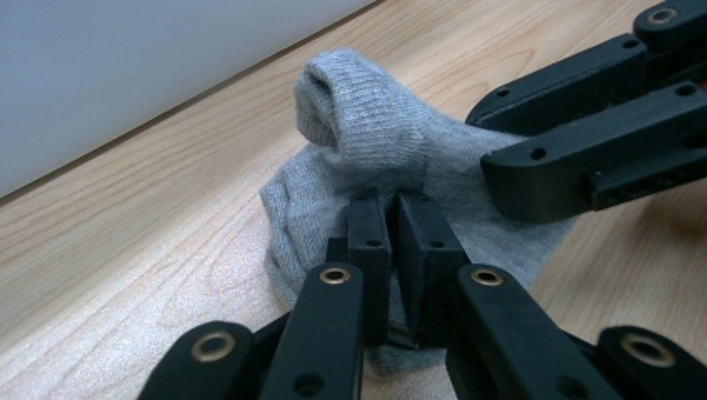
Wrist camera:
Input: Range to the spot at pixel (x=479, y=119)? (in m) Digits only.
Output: 0.084
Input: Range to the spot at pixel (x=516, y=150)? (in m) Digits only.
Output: 0.073
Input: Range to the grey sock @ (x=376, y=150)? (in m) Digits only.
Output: 0.082
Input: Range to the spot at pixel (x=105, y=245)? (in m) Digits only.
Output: 0.112
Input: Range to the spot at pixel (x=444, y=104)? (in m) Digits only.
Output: 0.168
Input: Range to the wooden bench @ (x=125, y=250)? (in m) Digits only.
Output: 0.111
